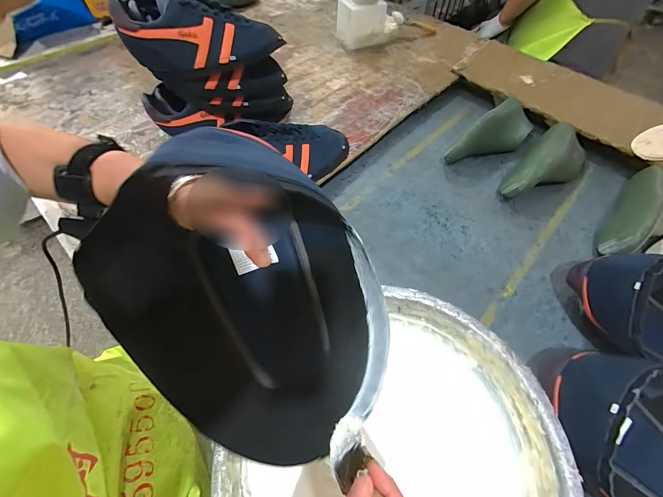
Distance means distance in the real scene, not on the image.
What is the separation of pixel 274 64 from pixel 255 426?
67.4 centimetres

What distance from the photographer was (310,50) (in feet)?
2.854

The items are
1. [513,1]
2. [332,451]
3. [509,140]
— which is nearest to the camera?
[332,451]

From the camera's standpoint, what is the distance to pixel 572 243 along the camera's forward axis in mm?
571

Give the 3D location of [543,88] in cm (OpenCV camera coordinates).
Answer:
(55.3, -41.9, 76.8)

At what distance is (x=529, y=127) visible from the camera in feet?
2.359

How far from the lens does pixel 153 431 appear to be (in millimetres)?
283

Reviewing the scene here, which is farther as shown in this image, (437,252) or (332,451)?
(437,252)

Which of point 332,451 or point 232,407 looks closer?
point 232,407

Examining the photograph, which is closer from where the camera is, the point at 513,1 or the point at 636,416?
the point at 636,416

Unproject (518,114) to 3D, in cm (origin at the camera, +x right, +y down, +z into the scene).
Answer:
(44.1, -31.7, 69.5)

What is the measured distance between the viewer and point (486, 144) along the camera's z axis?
0.674 metres

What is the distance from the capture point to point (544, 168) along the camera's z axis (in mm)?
557

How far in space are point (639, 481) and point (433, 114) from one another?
0.772 m

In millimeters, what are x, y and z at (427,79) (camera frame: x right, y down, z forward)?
(262, -461, 800)

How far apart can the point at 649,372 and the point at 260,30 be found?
770mm

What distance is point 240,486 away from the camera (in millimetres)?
287

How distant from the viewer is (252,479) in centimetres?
30.3

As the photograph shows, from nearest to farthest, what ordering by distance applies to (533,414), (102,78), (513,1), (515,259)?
1. (533,414)
2. (515,259)
3. (102,78)
4. (513,1)

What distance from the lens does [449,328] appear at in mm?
363

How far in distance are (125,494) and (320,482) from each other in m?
0.177

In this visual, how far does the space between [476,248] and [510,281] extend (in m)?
0.081

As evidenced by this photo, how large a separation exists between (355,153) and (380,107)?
174mm
